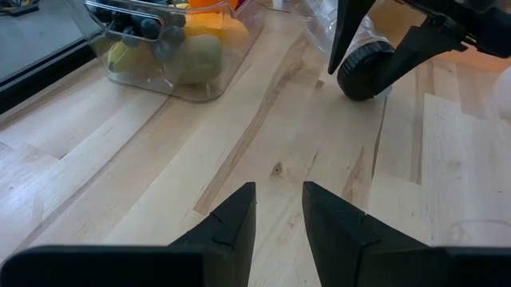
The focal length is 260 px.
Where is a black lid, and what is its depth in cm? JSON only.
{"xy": [362, 64], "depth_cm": 26.3}
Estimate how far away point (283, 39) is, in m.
0.392
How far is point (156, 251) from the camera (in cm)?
3.5
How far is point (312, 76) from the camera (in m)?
0.336
